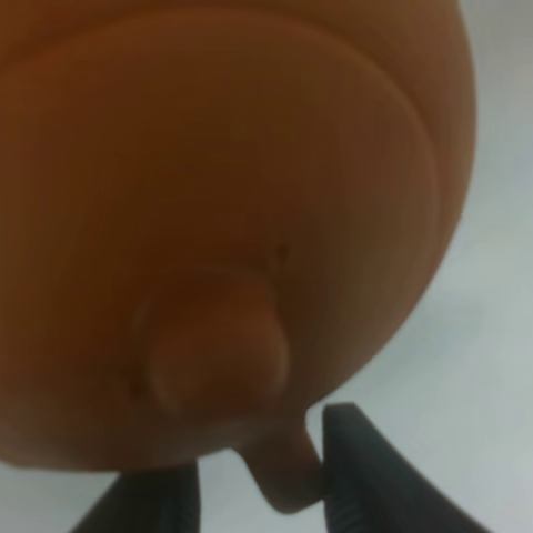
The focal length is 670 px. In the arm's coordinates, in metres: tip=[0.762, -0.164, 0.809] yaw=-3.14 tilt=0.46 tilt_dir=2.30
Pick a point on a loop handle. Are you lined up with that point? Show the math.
Loop handle: pixel (280, 478)
Where the gripper would land: (253, 442)
Gap right in the image ≈ 0.000 m
Gap up in the image ≈ 0.007 m, after correcting for the viewing angle (in raw pixels, the point is below the landing spot)
Image right, in the arm's axes = (cos(yaw), sin(yaw)) = (cos(-3.14), sin(-3.14)) = (-1.000, -0.002)
Image up, in the arm's axes = (-sin(yaw), cos(yaw)) = (0.002, -1.000)
Move = gap right * image right + gap up * image up = 0.000 * (-1.000, -0.002) + 0.007 * (0.002, -1.000) = (0.000, -0.007) m
New position = tip + move = (0.762, -0.164) + (0.000, -0.007) = (0.762, -0.171) m
Length of the move = sqrt(0.000^2 + (-0.007)^2) = 0.007 m
Lined up (within 0.02 m)? 0.007 < 0.02, so yes
